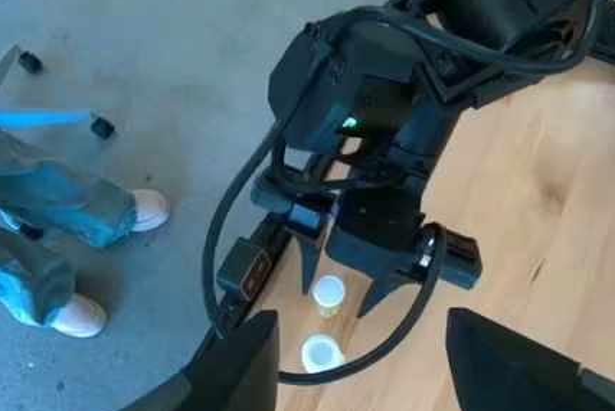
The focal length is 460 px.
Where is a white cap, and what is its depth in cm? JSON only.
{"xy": [321, 354], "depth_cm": 37.6}
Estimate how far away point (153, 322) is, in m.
1.280
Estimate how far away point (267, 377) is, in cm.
8.6
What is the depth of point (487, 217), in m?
0.481
